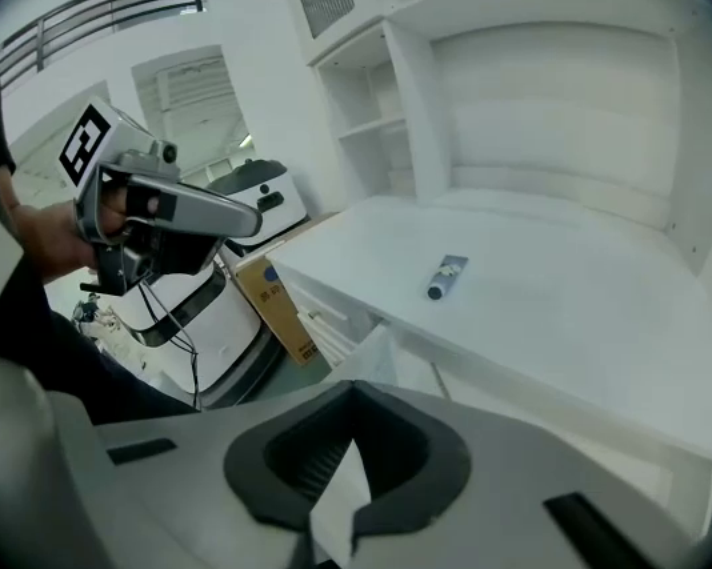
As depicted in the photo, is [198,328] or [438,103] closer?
[438,103]

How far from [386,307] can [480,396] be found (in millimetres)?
199

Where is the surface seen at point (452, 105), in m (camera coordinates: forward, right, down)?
(0.470, 0.305, -0.558)

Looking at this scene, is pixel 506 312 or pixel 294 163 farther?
pixel 294 163

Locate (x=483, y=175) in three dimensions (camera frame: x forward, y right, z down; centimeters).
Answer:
(53.2, 40.6, -34.6)

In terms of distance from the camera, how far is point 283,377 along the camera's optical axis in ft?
3.527

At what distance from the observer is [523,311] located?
7.84 inches

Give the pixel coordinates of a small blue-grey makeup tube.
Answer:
[446, 279]

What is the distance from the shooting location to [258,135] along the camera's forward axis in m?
1.297

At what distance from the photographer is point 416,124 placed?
0.411m

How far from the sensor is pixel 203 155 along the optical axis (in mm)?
3675

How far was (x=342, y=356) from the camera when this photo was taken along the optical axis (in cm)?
59.4

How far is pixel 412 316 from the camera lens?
0.243 m

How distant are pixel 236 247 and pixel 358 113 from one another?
88.2 cm

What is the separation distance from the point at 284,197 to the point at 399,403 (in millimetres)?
1214

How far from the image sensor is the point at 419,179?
18.98 inches

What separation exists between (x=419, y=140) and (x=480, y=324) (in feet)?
1.539

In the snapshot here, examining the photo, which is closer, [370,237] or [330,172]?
[370,237]
